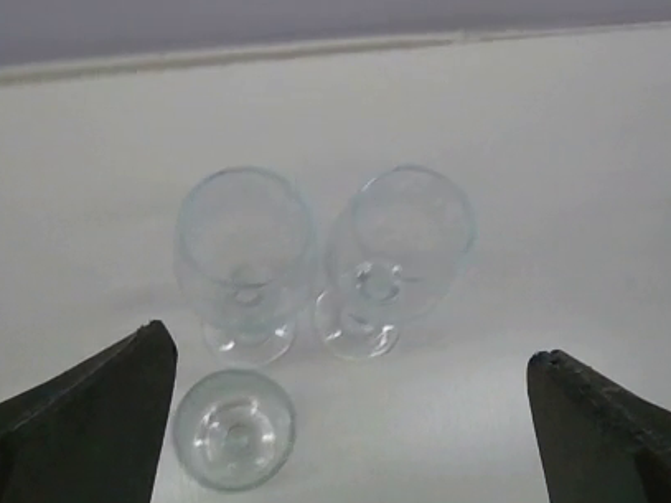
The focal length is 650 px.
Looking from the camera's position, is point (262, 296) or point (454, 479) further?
point (454, 479)

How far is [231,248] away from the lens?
12.23 inches

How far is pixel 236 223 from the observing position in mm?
315

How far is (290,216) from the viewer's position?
31.9 cm

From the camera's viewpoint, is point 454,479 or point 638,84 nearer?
point 454,479

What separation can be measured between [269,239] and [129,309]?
216 millimetres

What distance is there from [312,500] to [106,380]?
37.8cm

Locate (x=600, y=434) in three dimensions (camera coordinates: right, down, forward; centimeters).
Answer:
(4.4, 3.0, 10.3)

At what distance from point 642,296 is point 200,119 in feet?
1.326

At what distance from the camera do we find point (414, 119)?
0.573 metres

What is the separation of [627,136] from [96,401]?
23.42 inches

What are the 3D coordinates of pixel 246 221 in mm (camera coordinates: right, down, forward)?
(-42, -14, 316)

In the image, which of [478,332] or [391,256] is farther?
[478,332]

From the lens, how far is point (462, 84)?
59.2 cm

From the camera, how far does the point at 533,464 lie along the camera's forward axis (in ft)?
1.573

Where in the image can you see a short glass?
(234, 429)

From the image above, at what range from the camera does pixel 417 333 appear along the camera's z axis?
505mm

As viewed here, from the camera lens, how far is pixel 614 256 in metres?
0.549
